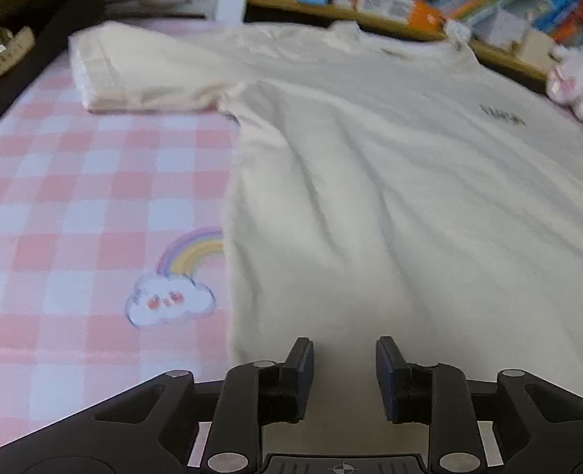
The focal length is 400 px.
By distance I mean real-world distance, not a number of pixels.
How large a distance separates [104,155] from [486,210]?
277 mm

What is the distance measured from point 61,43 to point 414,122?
0.389 m

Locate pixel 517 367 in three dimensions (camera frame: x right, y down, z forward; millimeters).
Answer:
(119, 70, 178)

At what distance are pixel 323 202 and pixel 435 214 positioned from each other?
79 mm

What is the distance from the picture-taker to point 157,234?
0.669 feet

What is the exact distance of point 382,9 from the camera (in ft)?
1.697

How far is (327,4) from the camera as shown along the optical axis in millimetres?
500

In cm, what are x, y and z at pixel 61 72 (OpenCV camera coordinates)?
(-23.4, -16.2, 32.2)

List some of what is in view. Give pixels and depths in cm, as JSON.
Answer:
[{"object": "worktop", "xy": [52, 203], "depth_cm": 20.6}]

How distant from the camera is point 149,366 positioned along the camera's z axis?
0.153 metres

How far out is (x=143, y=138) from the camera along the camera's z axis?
26.3 centimetres

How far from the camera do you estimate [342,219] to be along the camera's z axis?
0.231 meters

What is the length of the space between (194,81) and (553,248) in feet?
1.098

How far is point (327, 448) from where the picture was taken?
13.8 cm

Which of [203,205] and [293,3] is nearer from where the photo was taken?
[203,205]

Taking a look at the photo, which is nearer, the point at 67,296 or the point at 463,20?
the point at 67,296

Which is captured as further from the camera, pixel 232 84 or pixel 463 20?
pixel 463 20

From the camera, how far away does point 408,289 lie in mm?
202
